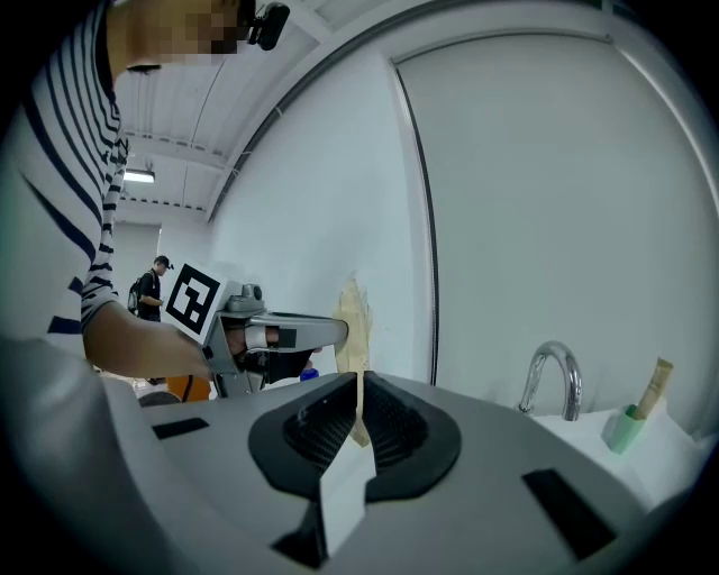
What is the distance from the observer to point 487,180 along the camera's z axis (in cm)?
40.3

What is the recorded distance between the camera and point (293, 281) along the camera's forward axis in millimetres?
686

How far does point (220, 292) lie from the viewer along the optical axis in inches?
4.94

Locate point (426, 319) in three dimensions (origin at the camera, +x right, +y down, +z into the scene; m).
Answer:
(0.205, 0.101, 0.501)

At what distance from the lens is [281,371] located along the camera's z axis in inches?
7.30

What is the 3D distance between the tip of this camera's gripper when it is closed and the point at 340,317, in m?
0.091

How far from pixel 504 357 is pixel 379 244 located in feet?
1.576

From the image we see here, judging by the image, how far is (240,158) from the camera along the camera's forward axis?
1.447 metres

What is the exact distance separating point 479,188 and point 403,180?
0.836 feet

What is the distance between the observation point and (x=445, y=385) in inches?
18.23

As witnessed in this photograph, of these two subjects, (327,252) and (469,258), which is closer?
(469,258)

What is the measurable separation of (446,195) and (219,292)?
0.622m

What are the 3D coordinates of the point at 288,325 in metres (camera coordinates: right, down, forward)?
(-0.068, 0.036, 0.151)

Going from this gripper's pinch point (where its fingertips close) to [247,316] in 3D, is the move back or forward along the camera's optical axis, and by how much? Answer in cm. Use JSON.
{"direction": "forward", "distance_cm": 3.9}

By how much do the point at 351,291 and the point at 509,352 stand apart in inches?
19.27

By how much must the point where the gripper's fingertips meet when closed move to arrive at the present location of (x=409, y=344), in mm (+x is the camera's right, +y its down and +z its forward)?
(127, 87, 287)

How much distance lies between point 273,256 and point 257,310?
73.2 centimetres

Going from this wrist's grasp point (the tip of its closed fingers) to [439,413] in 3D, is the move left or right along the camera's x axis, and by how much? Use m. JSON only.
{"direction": "right", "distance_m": 0.038}

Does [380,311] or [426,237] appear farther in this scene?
[426,237]

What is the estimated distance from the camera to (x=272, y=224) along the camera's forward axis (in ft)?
2.783

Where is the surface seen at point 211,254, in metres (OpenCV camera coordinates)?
(-2.537, -0.560, 2.334)

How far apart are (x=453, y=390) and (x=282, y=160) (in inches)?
56.13

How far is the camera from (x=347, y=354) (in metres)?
0.185

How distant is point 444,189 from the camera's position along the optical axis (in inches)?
19.15

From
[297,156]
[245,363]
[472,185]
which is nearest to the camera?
[245,363]

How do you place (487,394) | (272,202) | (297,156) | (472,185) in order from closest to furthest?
(487,394) → (472,185) → (297,156) → (272,202)
